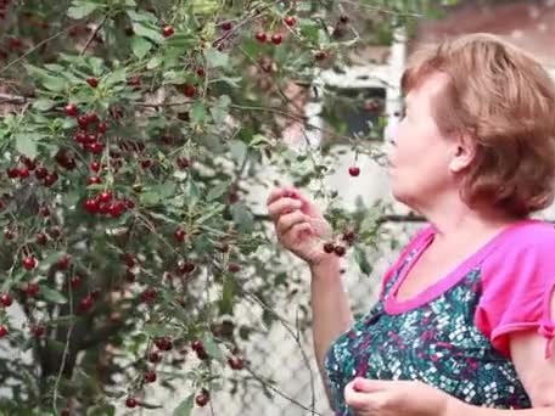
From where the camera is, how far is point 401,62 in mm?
6056

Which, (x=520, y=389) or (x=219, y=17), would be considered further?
(x=219, y=17)

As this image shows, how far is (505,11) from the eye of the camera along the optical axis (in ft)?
21.4

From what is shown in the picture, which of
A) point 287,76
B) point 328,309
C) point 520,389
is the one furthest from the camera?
point 287,76

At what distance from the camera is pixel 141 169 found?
3.12 meters

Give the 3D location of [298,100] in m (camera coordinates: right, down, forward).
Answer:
(0.06, -0.30, 4.47)

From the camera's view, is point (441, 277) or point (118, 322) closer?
point (441, 277)

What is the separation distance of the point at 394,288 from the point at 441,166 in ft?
0.64

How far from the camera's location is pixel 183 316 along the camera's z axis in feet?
10.3

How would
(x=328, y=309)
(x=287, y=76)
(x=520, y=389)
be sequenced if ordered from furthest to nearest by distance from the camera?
(x=287, y=76) > (x=328, y=309) > (x=520, y=389)

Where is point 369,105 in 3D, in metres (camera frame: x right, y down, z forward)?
(0.25, -0.28, 4.39)

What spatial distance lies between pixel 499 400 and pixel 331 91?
7.62 feet

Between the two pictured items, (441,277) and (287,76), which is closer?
(441,277)

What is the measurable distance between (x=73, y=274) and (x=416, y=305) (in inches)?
64.6

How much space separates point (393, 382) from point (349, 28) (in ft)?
6.03

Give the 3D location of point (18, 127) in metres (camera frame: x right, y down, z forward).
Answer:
(-0.46, -0.14, 2.82)

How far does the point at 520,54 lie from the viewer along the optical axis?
79.1 inches

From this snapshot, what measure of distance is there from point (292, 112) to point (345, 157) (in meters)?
1.23

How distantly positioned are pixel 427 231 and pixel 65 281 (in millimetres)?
1608

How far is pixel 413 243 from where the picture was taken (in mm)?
2213

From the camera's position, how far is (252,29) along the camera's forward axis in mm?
3131

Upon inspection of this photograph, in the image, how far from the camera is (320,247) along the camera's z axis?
2370mm

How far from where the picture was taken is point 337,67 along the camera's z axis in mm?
4178
